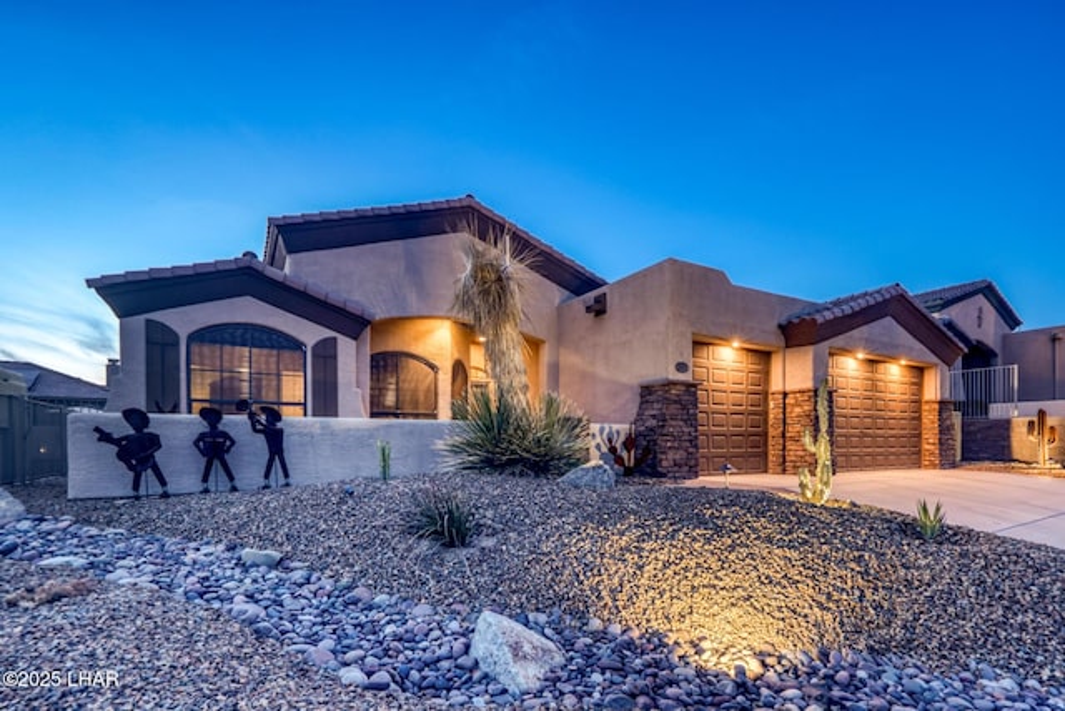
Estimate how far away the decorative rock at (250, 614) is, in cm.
379.6
